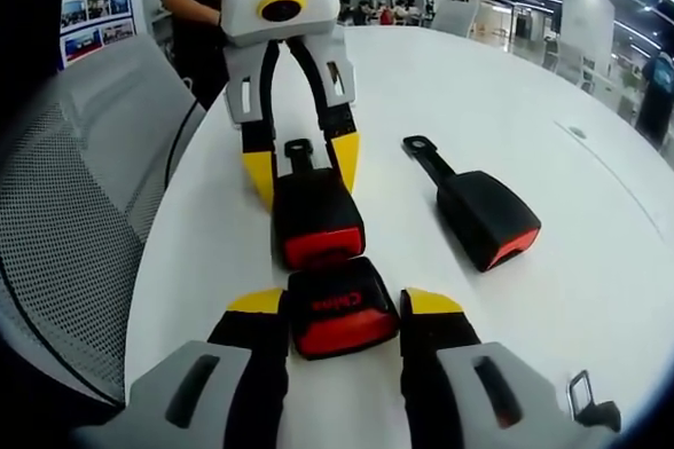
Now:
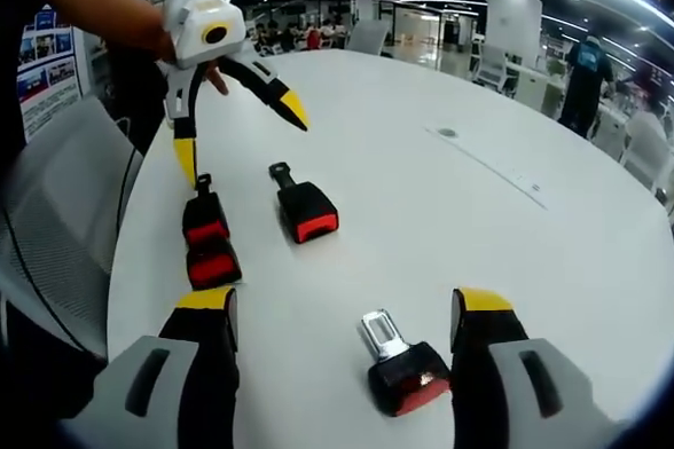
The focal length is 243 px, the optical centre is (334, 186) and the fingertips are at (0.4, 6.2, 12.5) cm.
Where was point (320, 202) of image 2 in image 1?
[519, 207]
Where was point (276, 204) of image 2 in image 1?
[431, 196]
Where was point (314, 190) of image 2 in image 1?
[499, 187]
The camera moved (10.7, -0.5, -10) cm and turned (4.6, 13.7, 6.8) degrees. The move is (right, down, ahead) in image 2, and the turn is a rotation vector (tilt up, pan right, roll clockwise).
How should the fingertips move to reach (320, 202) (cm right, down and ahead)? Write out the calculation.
Same point in image 1: (519, 207)
Lens distortion: too large to triangulate
Depth by eye ≈ 25.1 cm
Right of the camera = (x − centre x) × depth / focal length = (320 − 334) × 25.1 / 243 = -1.4 cm
Down from the camera = (y − centre y) × depth / focal length = (202 − 186) × 25.1 / 243 = 1.7 cm
From the fingertips = (right, down, depth) − fingertips = (-1.4, 1.7, 25.1) − (0.4, 6.2, 12.5) = (-1.8, -4.5, 12.6) cm
Between the fingers? no
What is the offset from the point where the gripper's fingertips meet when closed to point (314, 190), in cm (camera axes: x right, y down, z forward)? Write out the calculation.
Same point in image 1: (499, 187)
Lens distortion: too large to triangulate
Depth by eye ≈ 26.8 cm
Right of the camera = (x − centre x) × depth / focal length = (314 − 334) × 26.8 / 243 = -2.2 cm
Down from the camera = (y − centre y) × depth / focal length = (190 − 186) × 26.8 / 243 = 0.4 cm
From the fingertips = (right, down, depth) − fingertips = (-2.2, 0.4, 26.8) − (0.4, 6.2, 12.5) = (-2.6, -5.8, 14.3) cm
Between the fingers? no
